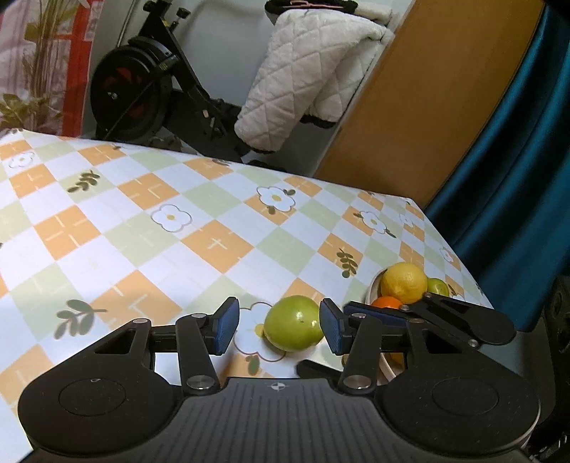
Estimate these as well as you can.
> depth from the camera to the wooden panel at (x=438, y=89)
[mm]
465 mm
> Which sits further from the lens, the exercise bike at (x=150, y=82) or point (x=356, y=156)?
the exercise bike at (x=150, y=82)
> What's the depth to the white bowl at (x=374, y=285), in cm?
28.1 cm
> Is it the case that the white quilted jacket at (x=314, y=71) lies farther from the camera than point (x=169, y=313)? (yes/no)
yes
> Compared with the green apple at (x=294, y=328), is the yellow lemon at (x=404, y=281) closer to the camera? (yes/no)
no
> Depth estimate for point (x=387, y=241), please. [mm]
412 mm
